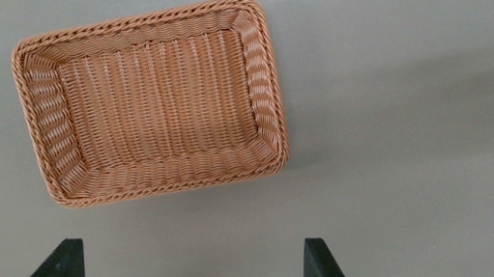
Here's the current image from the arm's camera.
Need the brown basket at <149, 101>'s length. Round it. 14 inches
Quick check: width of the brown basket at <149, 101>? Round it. 10 inches
